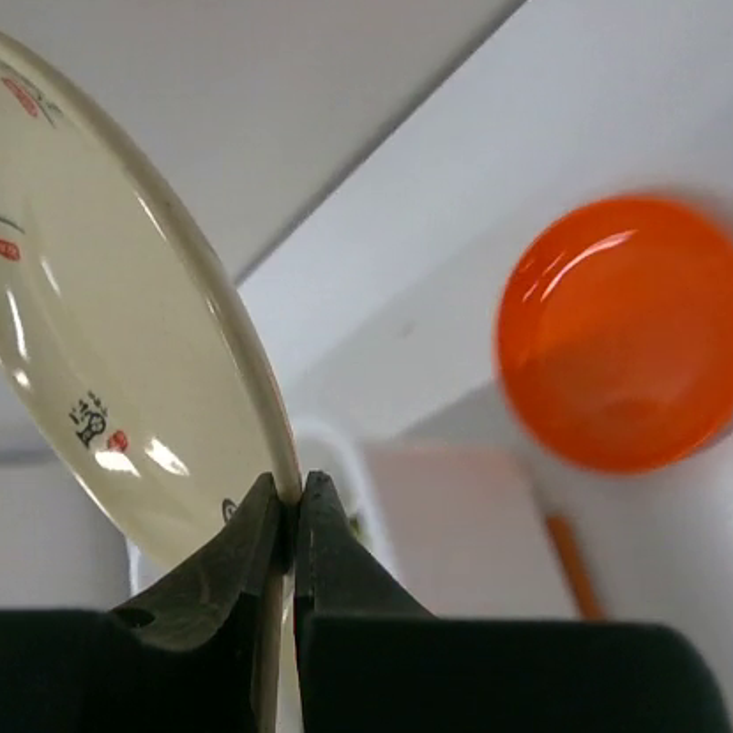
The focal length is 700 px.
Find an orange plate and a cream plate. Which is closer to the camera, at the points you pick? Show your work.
Orange plate: pixel (627, 324), depth ≈ 37.9 cm
Cream plate: pixel (108, 311), depth ≈ 19.3 cm
Depths: 19.3 < 37.9
Closer: cream plate
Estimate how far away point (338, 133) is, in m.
0.523
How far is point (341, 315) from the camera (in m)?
0.571
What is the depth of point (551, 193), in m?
0.419
